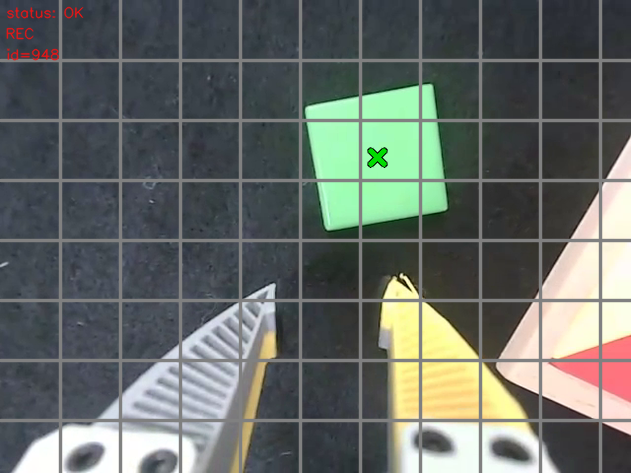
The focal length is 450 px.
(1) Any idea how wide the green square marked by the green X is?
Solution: 3.5 cm
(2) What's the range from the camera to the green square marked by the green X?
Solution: 12.3 cm
